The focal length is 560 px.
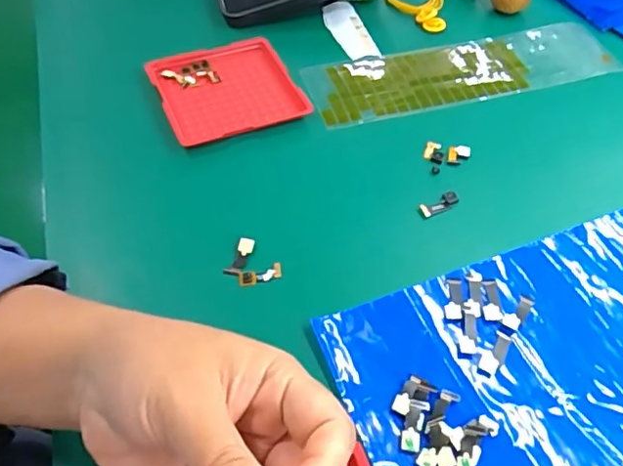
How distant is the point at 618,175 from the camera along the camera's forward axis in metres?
0.422

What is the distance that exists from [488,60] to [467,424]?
0.321 m

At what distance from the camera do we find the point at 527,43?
18.73 inches

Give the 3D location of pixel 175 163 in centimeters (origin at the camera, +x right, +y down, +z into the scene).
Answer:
(-9.1, -4.7, 38.2)

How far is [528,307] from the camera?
325 mm

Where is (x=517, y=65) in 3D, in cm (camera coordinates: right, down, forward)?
(17.8, -14.4, 46.5)

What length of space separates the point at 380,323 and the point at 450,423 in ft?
0.208

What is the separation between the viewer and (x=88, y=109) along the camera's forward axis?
396mm

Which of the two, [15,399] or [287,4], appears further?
[287,4]

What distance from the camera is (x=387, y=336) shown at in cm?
31.6

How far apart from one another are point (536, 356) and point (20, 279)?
0.263 m

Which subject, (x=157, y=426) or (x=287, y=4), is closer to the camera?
(x=157, y=426)

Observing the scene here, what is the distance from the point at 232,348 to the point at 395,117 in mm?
253

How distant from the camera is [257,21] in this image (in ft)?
1.561

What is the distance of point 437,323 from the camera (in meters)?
0.320

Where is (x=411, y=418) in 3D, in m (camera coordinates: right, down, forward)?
(0.050, 0.092, 0.286)

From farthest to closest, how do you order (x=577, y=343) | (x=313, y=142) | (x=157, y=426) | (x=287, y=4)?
(x=287, y=4)
(x=313, y=142)
(x=577, y=343)
(x=157, y=426)

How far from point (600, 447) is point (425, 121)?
0.791 ft

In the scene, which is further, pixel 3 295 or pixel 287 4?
pixel 287 4

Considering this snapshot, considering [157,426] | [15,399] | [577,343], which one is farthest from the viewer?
[577,343]

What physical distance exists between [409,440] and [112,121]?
28.2 centimetres

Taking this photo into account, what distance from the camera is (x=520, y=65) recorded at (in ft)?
1.526

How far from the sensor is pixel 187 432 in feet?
0.630
